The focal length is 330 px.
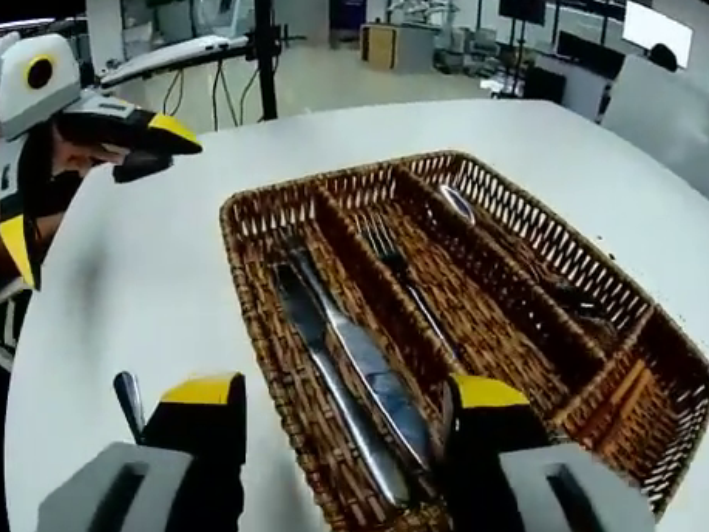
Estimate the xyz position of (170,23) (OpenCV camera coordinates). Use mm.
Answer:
(-2902, -3812, 3522)

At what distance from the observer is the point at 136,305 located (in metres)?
0.226

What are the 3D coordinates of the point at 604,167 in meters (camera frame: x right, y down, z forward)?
(0.467, -0.167, 0.454)

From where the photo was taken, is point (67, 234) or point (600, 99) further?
point (600, 99)

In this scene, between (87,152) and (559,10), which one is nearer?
(87,152)

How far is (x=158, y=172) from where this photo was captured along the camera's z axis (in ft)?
1.297

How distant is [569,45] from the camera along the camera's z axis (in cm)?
235.5

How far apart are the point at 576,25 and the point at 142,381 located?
5078mm

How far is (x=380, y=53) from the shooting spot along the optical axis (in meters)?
3.781

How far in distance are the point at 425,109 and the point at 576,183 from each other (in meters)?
0.337

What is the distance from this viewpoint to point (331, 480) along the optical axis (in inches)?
5.64

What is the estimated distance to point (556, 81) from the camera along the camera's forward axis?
2.510 metres

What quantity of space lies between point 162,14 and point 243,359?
5883 millimetres

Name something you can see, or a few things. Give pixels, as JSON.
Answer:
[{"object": "wicker cutlery basket", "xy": [666, 404]}, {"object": "fork", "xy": [405, 282]}, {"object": "spoon", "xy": [459, 206]}]

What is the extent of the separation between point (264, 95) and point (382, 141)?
0.376 m

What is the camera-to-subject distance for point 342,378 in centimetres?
18.9

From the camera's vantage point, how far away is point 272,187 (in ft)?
0.852

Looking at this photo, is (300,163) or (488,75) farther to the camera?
(488,75)
